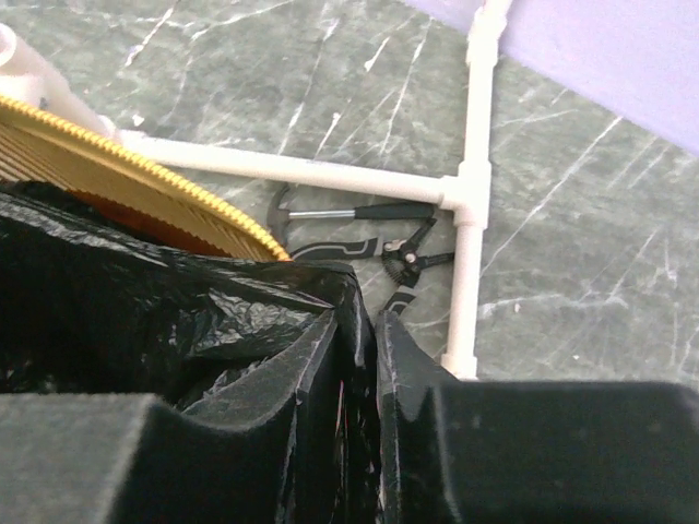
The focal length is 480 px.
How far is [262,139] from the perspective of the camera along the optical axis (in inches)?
19.82

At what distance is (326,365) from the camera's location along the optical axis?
0.104 metres

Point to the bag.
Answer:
(126, 306)

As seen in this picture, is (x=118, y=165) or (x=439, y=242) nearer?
(x=118, y=165)

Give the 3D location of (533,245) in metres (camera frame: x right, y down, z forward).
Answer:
(0.193, -0.018, 0.485)

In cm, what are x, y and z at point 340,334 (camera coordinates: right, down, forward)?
(-0.2, 2.0, 12.9)

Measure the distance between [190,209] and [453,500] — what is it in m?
0.188

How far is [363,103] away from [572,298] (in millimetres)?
303

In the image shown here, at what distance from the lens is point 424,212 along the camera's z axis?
1.579ft

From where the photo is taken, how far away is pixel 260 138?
1.651ft

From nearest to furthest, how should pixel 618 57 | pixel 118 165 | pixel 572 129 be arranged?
pixel 118 165
pixel 618 57
pixel 572 129

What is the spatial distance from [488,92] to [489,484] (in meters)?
0.518

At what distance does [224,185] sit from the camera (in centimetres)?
49.4

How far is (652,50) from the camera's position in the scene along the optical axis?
0.431 m

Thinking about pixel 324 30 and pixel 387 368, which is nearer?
pixel 387 368

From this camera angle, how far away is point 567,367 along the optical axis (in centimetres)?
46.3

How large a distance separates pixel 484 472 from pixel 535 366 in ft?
1.566

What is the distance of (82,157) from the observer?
0.203 metres
